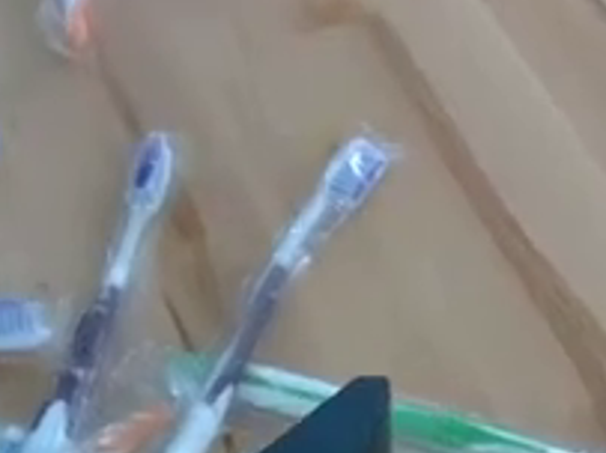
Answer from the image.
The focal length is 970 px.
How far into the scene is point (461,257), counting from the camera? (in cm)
35.9 centimeters.
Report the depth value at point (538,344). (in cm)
33.7 centimeters.
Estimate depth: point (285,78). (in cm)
41.1 centimeters.
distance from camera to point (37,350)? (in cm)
34.3 centimeters.
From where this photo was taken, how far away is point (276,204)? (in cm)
37.7 centimeters.
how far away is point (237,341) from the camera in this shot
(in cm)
33.9 centimeters.
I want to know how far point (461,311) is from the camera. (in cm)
34.7 centimeters.
